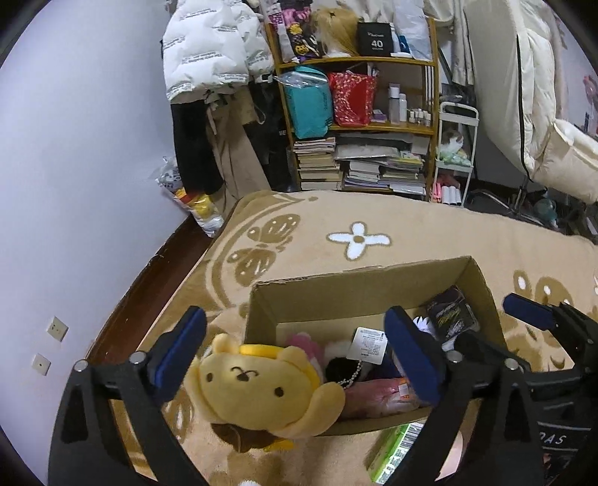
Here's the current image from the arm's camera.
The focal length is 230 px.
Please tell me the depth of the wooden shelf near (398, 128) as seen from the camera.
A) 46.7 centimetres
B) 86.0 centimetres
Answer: B
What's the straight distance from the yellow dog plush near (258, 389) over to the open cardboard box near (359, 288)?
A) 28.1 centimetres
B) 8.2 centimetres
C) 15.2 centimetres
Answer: C
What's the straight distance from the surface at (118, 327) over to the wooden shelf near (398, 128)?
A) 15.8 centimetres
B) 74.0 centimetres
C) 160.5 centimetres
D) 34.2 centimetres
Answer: C
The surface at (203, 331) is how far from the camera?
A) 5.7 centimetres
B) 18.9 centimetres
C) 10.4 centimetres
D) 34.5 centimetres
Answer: C
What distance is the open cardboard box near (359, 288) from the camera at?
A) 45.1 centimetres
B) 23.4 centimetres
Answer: B
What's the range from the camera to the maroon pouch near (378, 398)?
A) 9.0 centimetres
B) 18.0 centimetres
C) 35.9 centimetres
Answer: B
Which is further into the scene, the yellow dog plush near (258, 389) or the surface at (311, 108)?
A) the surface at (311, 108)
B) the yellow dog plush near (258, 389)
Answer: A
